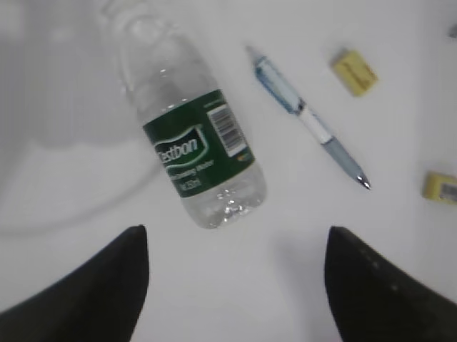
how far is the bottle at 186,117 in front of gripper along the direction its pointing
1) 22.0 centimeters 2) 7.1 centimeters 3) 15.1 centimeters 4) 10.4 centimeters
4) 10.4 centimeters
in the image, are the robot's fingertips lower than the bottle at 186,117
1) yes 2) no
1) yes
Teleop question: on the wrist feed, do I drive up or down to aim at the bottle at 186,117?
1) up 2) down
1) up
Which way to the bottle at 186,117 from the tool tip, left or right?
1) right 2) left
2) left
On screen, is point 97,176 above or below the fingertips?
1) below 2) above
2) above
